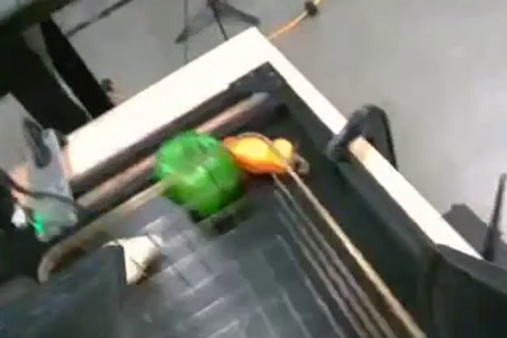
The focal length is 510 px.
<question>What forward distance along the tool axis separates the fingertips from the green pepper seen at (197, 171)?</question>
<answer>~379 mm</answer>
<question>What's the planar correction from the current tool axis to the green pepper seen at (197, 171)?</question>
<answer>left 47 mm; down 114 mm</answer>
